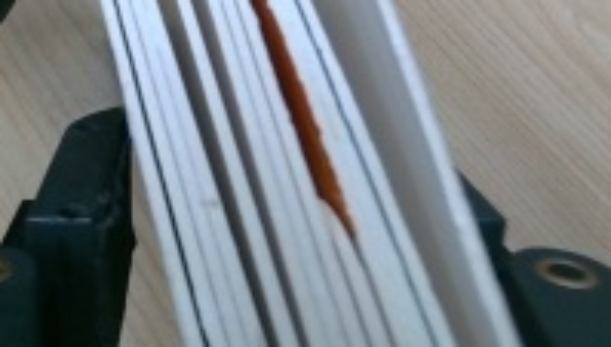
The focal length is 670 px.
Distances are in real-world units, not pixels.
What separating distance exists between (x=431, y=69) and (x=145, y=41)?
0.513 ft

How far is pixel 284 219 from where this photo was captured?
70 mm

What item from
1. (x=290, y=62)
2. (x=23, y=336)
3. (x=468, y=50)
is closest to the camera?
(x=23, y=336)

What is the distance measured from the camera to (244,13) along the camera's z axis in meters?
0.084

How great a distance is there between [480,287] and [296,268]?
1.8cm

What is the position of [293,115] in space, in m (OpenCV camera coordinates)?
(-0.002, -0.007, 0.081)

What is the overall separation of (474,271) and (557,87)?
168 mm

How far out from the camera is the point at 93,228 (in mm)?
72

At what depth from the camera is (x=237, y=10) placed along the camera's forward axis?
84 mm

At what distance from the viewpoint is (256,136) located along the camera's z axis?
7.5 cm

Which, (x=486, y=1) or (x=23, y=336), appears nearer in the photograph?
(x=23, y=336)

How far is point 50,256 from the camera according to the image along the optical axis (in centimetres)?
7.1

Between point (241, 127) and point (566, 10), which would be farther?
point (566, 10)

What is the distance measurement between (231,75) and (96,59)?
0.504 ft

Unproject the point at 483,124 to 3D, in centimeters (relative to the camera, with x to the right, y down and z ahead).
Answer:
(5.2, -1.5, 21.4)

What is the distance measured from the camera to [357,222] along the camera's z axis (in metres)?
0.071

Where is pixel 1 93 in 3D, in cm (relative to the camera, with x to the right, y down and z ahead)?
(-10.0, -2.6, 20.6)

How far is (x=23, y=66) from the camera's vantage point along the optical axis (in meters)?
0.212

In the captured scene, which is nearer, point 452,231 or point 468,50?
point 452,231

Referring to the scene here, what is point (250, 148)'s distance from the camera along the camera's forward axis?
7.4 cm

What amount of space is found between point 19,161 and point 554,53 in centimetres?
17.4

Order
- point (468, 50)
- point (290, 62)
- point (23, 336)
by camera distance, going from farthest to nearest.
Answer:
1. point (468, 50)
2. point (290, 62)
3. point (23, 336)

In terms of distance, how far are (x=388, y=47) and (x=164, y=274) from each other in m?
0.118
